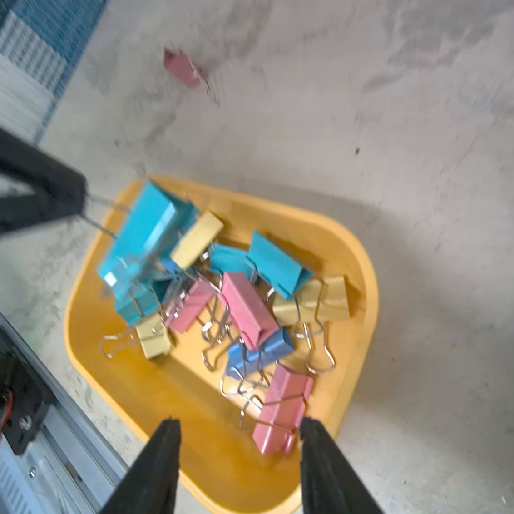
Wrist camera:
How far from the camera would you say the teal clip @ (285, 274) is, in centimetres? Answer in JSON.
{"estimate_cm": 21.6}
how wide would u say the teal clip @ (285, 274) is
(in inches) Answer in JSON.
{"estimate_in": 0.9}
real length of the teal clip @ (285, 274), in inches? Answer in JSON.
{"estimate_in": 1.9}
